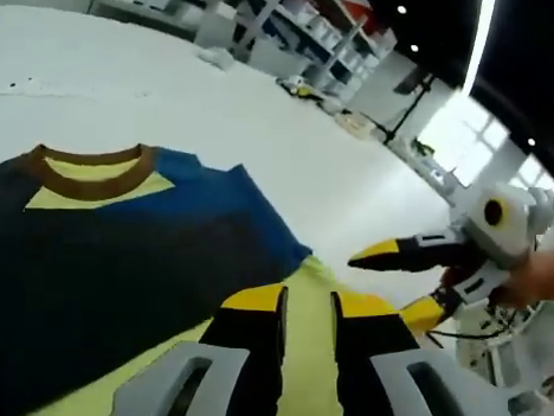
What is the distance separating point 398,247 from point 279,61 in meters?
1.455

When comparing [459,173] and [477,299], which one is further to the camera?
[459,173]

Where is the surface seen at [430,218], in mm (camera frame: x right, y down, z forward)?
(530, 51, 762)

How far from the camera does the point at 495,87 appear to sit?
306.6cm

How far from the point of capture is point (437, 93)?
431.4cm

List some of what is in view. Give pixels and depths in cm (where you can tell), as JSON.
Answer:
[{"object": "yellow template", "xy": [108, 409]}, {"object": "folded garment", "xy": [108, 250], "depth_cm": 15.0}]

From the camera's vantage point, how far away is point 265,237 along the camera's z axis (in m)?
0.256

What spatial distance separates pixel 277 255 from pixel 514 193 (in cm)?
23.4

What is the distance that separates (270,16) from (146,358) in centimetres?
345.4

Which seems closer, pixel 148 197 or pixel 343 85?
pixel 148 197

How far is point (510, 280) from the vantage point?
154 millimetres

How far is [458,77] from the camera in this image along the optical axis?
386.8cm

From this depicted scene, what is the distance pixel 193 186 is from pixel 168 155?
49 millimetres

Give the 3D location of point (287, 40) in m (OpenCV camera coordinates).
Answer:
(0.071, -2.366, 3.025)

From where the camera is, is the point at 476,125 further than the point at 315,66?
Yes

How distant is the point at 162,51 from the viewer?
0.552m

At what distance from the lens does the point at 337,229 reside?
0.363 m

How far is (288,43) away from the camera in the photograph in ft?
10.106
